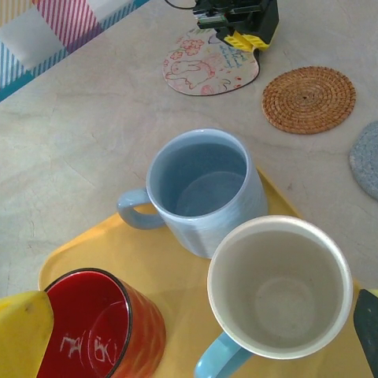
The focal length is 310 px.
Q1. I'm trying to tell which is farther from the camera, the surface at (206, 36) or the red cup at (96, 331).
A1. The surface at (206, 36)

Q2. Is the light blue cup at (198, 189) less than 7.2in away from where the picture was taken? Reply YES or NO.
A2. NO

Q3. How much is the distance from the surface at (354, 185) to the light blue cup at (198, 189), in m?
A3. 0.158m

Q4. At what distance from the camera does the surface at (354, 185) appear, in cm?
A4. 30.1cm

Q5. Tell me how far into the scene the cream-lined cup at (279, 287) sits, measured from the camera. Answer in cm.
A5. 26.5cm

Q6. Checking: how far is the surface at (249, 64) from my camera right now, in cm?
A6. 42.9cm

